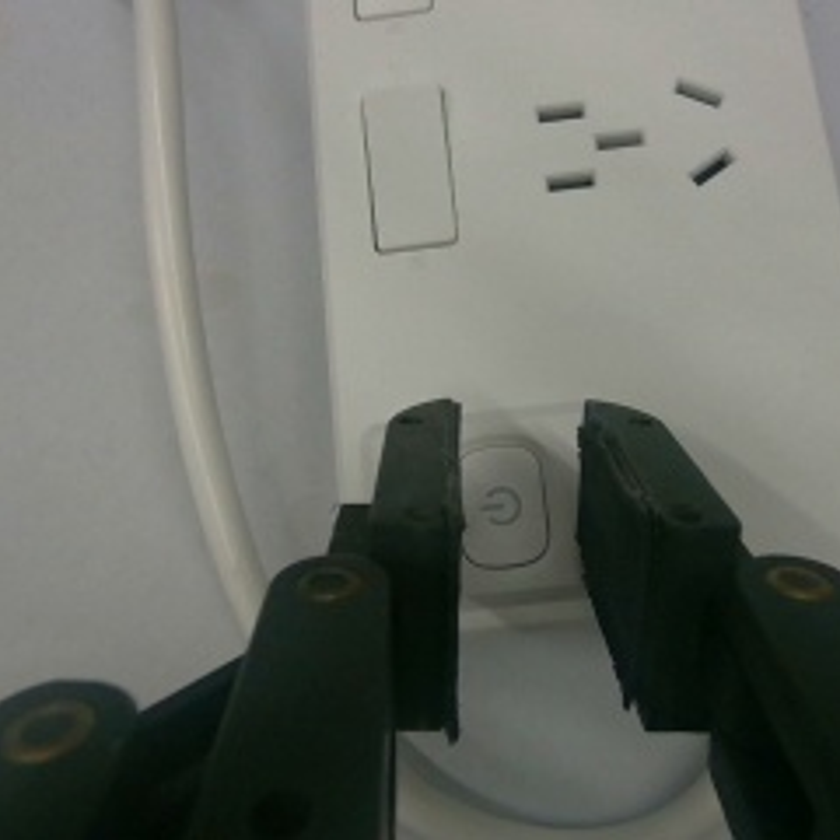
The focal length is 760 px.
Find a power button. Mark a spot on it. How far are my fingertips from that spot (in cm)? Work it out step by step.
Where the fingertips would meet: at (513, 463), depth ~ 11.2 cm
Power button: at (502, 498), depth ~ 11.5 cm
Forward = object depth - fingertip depth = 11.5 - 11.2 = 0.3 cm
Right of the fingertips ~ -0.1 cm
Down from the fingertips ~ 0.6 cm
Total distance = sqrt(forward**2 + right**2 + down**2) = sqrt(0.3**2 + (-0.1)**2 + 0.6**2) = 0.7 cm
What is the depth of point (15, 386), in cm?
15.4
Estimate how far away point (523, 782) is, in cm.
13.3
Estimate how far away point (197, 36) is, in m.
0.165
